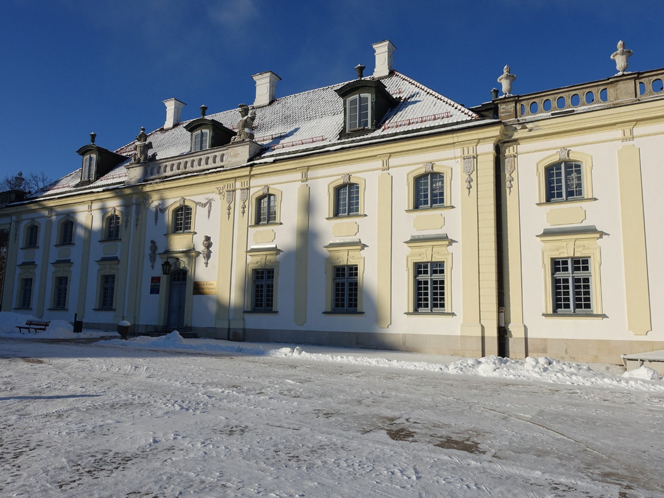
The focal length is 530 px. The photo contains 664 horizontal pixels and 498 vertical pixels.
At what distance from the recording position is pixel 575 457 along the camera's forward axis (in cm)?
521

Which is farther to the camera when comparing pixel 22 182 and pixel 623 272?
pixel 22 182

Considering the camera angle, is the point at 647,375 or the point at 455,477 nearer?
the point at 455,477

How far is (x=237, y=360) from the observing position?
13.4 metres

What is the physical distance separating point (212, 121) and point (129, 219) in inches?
235

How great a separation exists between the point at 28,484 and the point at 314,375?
23.2 feet

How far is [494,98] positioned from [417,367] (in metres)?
9.58

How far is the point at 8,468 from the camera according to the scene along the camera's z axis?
4354mm

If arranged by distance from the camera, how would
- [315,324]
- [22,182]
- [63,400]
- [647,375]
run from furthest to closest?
[22,182] > [315,324] > [647,375] > [63,400]

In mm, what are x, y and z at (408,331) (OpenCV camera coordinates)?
(2448, 2655, 16830)

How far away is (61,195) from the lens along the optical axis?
26257 mm

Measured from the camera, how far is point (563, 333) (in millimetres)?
14902

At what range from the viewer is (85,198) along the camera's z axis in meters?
25.6

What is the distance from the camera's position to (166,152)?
84.0 ft

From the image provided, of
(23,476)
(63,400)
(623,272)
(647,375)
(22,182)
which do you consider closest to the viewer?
(23,476)

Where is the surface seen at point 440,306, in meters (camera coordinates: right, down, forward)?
(3.43, 1.80, 16.61)

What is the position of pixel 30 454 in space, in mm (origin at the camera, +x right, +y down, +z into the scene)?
(-2721, 1856, 4741)

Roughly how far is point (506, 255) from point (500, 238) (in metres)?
0.57

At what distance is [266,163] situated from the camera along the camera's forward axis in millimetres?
20389

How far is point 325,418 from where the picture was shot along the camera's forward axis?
6629 mm

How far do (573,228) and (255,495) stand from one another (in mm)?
13819

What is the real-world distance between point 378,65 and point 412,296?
1149cm
